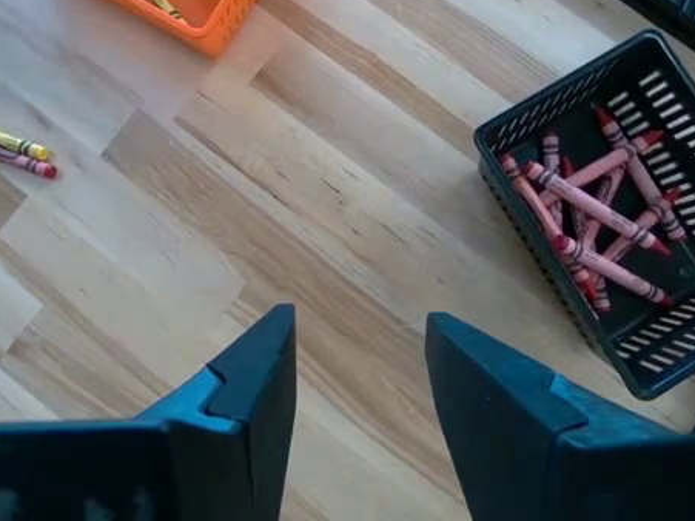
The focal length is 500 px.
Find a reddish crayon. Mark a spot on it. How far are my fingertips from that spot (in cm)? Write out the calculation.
Where the fingertips would meet: pixel (374, 330), depth ≈ 10.9 cm
Reddish crayon: pixel (538, 174), depth ≈ 27.5 cm
Forward = object depth - fingertip depth = 27.5 - 10.9 = 16.6 cm
Right of the fingertips ≈ 10.7 cm
Down from the fingertips ≈ -5.7 cm
Total distance = √(forward² + right² + down²) = √(16.6² + 10.7² + (-5.7)²) = 20.6 cm
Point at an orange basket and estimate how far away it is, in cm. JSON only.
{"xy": [210, 25], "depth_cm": 25.8}
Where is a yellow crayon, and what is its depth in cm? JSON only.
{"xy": [20, 145], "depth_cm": 29.7}
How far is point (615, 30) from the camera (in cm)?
31.0
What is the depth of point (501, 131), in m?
0.26
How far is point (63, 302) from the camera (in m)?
0.29
